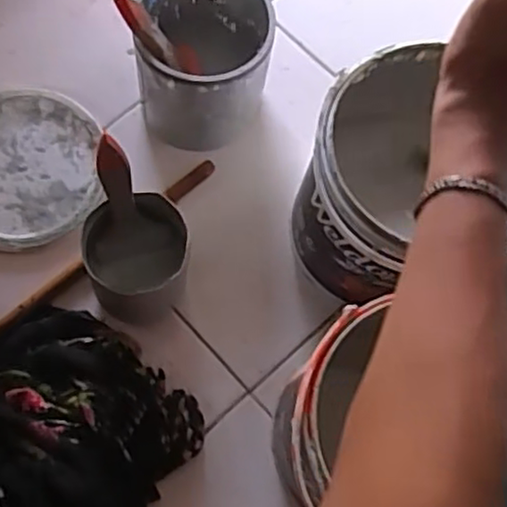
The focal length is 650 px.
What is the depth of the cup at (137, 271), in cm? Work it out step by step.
Endpoints: (135, 192), (135, 324)
Physical size ≈ 11.8 cm
Size in the image = 324 - 192 = 132 px
Depth = focal length · physical size / size in the image = 650 · 11.8 / 132 = 58.1 cm
